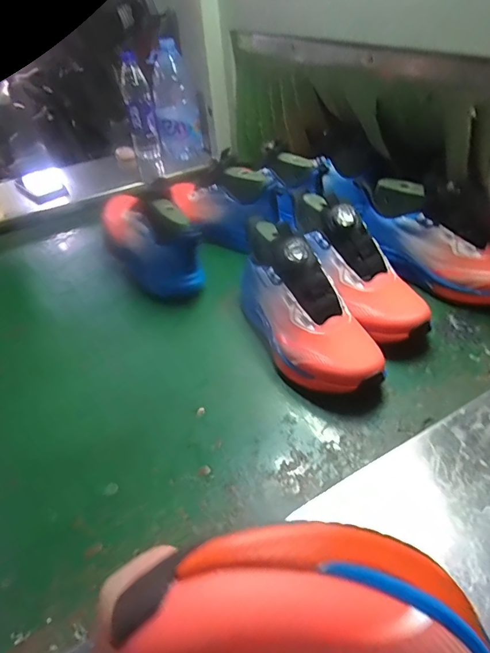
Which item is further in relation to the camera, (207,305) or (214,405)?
(207,305)

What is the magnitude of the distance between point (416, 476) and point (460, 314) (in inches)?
12.01

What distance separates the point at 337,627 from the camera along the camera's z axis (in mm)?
132

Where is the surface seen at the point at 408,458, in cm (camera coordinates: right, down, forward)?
(15.2, 12.3, 39.4)

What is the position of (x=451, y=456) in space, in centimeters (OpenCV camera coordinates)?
(19.1, 12.1, 39.2)

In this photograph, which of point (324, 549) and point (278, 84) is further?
point (278, 84)

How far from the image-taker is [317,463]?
1.409ft

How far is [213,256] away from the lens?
76.1cm

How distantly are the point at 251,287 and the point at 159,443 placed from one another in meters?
0.245

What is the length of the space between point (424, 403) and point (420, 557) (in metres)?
0.343

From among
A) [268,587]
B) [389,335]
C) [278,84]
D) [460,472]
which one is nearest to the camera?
[268,587]

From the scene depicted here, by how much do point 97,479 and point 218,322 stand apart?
28.2cm

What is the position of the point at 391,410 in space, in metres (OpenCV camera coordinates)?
(0.164, 0.094, 0.470)

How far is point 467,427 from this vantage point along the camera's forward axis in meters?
0.416

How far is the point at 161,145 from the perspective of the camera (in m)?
1.098

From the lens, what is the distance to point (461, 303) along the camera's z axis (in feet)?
1.991

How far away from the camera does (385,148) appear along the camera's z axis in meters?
0.707

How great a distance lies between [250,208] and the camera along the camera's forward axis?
721 millimetres

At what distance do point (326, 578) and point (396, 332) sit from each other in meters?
0.421

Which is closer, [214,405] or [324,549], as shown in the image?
[324,549]

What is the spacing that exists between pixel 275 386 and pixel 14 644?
33.6 cm

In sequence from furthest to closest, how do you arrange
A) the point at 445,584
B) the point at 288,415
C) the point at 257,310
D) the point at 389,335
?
1. the point at 257,310
2. the point at 389,335
3. the point at 288,415
4. the point at 445,584

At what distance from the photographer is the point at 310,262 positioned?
1.641 ft
